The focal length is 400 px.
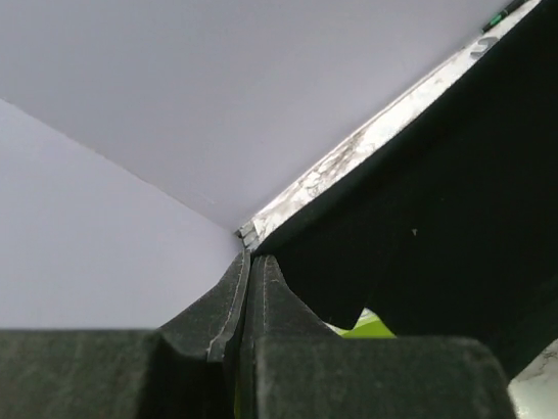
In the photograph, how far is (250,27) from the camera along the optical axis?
2.135ft

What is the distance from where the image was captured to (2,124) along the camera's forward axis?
22.48 inches

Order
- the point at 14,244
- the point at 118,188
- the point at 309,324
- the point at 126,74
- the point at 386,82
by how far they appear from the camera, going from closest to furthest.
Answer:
the point at 309,324
the point at 14,244
the point at 126,74
the point at 118,188
the point at 386,82

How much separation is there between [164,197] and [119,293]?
0.979ft

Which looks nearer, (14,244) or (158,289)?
(14,244)

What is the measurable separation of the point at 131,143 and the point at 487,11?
71.1 centimetres

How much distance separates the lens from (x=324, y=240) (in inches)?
7.21

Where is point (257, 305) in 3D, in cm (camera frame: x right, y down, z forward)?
(-0.5, 2.2, 9.4)

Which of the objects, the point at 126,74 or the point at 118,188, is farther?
the point at 118,188

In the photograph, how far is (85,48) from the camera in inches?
23.68

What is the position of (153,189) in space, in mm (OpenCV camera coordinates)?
(-251, -40, 798)

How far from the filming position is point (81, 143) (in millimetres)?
699

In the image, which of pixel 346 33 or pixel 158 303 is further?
pixel 346 33

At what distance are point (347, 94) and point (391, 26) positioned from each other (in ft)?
0.47

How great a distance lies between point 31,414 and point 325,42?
0.75 meters

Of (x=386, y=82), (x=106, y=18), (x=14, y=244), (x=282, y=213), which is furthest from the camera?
(x=282, y=213)

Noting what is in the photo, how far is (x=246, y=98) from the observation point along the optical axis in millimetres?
736

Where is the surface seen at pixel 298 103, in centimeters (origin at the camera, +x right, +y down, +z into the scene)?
(3.8, -20.4, 77.5)

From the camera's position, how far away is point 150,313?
1.860 ft

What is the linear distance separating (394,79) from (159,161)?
1.612ft

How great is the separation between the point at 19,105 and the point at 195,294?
415 millimetres

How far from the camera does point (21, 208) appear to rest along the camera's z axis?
0.50m

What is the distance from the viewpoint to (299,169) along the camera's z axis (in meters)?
0.89
